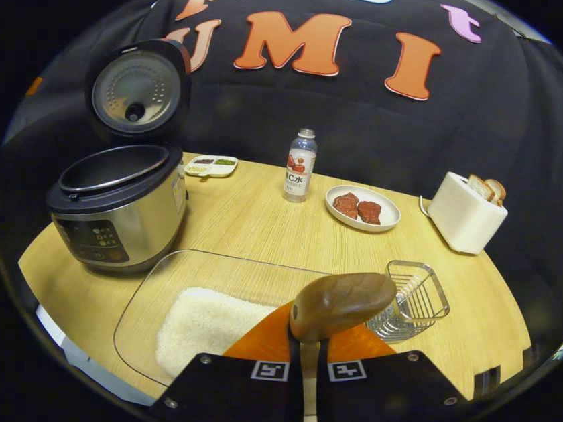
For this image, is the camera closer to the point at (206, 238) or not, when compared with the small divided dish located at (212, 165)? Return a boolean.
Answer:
True
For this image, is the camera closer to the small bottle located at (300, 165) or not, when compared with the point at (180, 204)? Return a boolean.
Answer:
False
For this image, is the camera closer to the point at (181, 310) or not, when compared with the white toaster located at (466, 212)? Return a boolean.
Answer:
True
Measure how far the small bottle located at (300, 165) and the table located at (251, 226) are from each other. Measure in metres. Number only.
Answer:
0.187
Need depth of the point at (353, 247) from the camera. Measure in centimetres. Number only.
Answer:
39.7
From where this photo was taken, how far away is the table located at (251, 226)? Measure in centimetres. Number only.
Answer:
43.7
